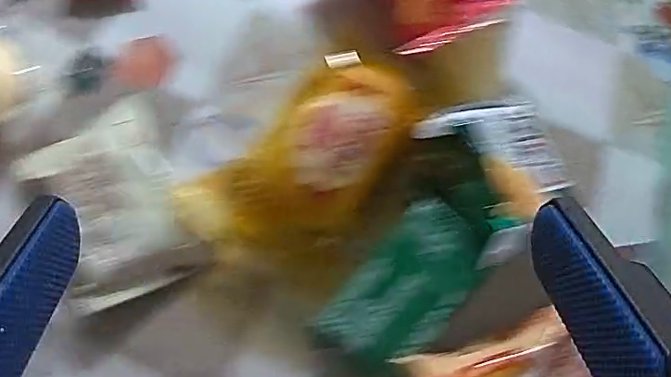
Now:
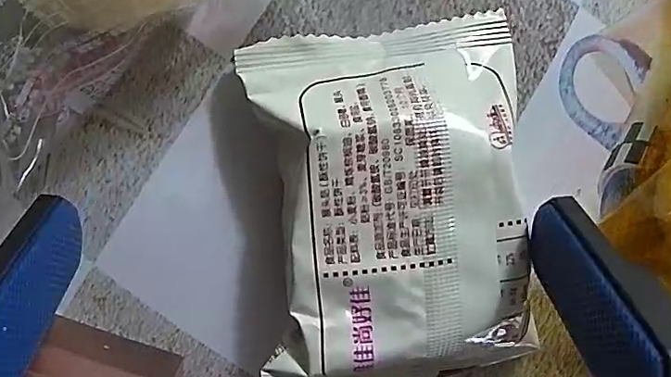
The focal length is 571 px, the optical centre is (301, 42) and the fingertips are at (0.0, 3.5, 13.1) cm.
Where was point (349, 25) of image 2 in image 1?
[78, 127]
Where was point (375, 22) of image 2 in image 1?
[90, 124]
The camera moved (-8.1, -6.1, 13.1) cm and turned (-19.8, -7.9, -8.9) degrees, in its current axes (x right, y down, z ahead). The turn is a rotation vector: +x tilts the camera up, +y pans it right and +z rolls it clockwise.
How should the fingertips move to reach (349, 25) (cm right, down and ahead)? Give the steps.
In image 1: (78, 127)
Lens distortion: too large to triangulate
Depth by eye ≈ 13.6 cm
Right of the camera = (x - centre x) * depth / focal length = (349 - 301) * 13.6 / 571 = 1.1 cm
Down from the camera = (y - centre y) * depth / focal length = (25 - 42) * 13.6 / 571 = -0.4 cm
Offset = (right, down, depth) - fingertips = (1.1, -0.4, 13.6) - (0.0, 3.5, 13.1) = (1.1, -3.9, 0.5) cm
If I closed now, would that point be between the fingertips? no
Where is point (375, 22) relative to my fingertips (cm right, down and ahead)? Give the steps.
In image 1: (90, 124)
Lens distortion: too large to triangulate
Depth by eye ≈ 13.6 cm
Right of the camera = (x - centre x) * depth / focal length = (375 - 301) * 13.6 / 571 = 1.8 cm
Down from the camera = (y - centre y) * depth / focal length = (22 - 42) * 13.6 / 571 = -0.5 cm
Offset = (right, down, depth) - fingertips = (1.8, -0.5, 13.6) - (0.0, 3.5, 13.1) = (1.8, -4.0, 0.5) cm
If I closed now, would that point be between the fingertips? no
